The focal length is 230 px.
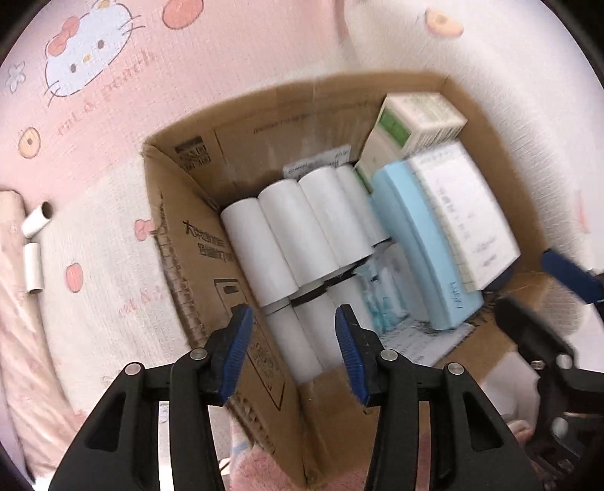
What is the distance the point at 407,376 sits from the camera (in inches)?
2.55

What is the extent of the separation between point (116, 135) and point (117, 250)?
9.36 inches

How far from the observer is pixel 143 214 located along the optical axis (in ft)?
0.984

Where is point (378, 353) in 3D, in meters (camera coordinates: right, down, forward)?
(0.030, 0.040, 0.081)

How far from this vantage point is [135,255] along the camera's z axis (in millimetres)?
288

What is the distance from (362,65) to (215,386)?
1.636ft

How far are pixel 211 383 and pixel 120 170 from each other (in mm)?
416

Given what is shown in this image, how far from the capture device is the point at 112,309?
10.37 inches

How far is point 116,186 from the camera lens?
29.4cm

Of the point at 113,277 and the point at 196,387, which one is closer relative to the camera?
the point at 196,387

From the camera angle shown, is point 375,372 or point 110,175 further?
point 110,175

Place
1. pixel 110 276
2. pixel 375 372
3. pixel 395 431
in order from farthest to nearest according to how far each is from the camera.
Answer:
pixel 110 276 > pixel 375 372 > pixel 395 431

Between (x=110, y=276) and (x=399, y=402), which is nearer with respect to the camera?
(x=399, y=402)

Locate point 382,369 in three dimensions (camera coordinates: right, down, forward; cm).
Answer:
(3.0, 4.3, 7.3)

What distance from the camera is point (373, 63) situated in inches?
12.56

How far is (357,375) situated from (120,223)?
0.385m

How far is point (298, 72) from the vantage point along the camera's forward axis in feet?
1.150

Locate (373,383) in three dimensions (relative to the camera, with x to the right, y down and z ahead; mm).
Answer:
(25, 46, 69)

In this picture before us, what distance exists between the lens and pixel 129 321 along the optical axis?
0.267 m

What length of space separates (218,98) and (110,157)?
0.761 feet

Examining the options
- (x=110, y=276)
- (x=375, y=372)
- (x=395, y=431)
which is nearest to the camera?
(x=395, y=431)

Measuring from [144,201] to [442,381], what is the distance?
40.6 cm

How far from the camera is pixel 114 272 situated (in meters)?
0.273
